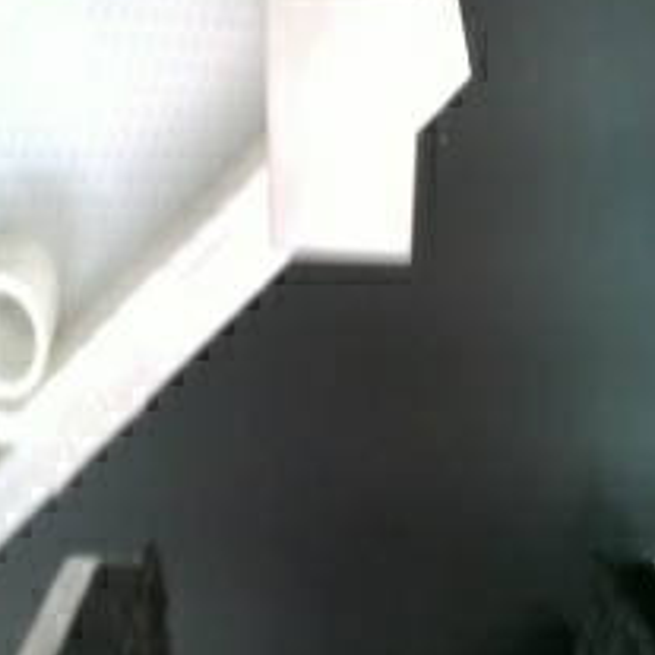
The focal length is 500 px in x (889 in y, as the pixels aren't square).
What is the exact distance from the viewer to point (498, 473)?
335 millimetres

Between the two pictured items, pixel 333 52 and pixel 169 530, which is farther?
pixel 169 530

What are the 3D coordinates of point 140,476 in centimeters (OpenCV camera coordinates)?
(-10.5, 4.7, 28.4)

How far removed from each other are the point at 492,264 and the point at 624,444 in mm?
147

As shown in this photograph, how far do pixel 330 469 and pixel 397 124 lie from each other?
221 millimetres

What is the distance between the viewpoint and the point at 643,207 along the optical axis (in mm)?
298

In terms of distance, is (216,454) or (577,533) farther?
(577,533)

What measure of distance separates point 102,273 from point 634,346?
323 millimetres

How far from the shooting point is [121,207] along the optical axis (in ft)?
0.771

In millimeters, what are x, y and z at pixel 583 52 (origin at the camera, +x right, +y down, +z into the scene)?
(136, -82, 263)

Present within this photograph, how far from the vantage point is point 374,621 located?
0.353 m

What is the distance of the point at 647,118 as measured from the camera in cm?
28.2

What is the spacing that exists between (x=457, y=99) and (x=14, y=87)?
0.668 ft

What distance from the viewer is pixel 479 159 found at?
0.884 feet

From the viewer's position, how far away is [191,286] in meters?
0.225

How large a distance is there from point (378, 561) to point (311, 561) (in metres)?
0.046

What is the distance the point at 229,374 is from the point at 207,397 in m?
0.014

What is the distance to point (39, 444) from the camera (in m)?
0.232

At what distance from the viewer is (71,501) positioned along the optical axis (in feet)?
0.921

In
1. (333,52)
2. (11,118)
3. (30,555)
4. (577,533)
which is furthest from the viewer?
(577,533)

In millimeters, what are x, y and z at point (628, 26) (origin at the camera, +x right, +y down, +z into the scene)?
(161, -90, 264)

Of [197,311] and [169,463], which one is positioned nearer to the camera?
[197,311]

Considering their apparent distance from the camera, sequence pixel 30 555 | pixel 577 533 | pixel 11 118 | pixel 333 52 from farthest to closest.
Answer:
pixel 577 533 > pixel 30 555 > pixel 11 118 > pixel 333 52
